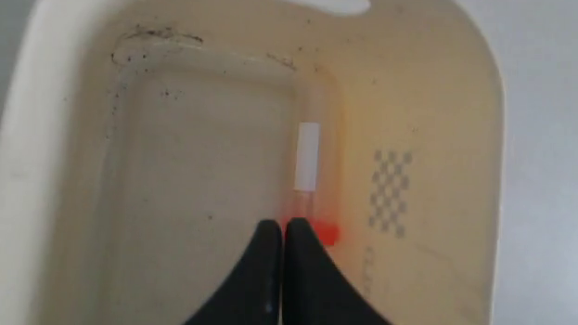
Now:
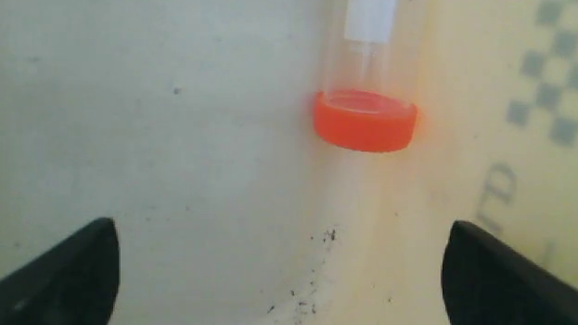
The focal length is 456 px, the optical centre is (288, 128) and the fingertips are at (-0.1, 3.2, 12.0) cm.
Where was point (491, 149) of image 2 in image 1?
[364, 240]
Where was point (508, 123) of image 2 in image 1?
[369, 226]
